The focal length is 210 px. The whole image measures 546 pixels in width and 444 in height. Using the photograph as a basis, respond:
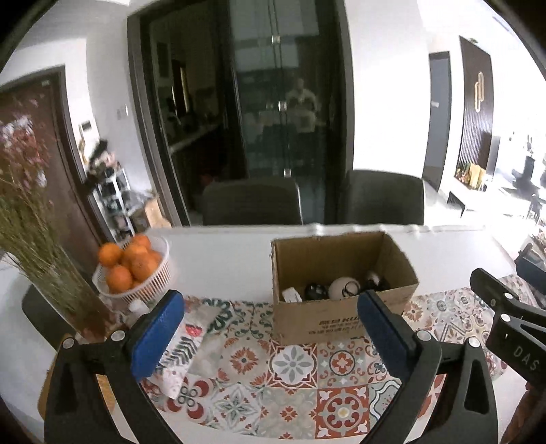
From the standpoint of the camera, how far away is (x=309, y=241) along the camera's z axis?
389mm

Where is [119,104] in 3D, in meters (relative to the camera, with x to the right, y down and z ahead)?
(-1.237, -1.042, 1.135)

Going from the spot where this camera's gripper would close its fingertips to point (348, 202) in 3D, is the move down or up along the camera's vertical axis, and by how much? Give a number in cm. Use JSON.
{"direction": "up", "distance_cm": 15.5}

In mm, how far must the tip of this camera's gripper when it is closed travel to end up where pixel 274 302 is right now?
170

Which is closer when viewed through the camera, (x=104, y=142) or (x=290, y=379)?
(x=290, y=379)

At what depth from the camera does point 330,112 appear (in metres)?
1.216

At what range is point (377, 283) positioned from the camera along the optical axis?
393 mm

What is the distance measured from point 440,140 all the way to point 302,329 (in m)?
3.825

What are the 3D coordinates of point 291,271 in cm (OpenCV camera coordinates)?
(4.4, 8.1, 43.3)

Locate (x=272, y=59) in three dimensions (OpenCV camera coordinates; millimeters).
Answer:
(12, -1148, 1043)

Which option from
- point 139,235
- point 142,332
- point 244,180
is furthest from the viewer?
point 244,180

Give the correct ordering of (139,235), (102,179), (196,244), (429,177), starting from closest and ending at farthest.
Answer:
1. (139,235)
2. (196,244)
3. (102,179)
4. (429,177)

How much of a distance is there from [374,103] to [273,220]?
42.52 inches

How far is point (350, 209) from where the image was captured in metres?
0.805

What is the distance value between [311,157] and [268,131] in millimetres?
365

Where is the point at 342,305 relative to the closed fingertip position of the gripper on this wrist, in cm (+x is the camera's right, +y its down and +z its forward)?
(10.3, 7.0, 14.4)

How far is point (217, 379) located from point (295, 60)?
1.600m

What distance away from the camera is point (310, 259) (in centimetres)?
41.4

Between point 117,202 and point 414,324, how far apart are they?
2.043 meters

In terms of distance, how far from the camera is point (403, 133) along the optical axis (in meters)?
1.121

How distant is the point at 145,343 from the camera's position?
69 millimetres

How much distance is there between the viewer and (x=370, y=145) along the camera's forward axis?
4.011ft

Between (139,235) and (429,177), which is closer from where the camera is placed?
(139,235)

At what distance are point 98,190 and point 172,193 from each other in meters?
0.741

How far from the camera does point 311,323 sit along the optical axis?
303 millimetres

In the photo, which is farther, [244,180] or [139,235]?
[244,180]

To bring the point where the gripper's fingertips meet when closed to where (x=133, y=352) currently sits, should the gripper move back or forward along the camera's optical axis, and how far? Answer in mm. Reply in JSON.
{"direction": "back", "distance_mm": 71}
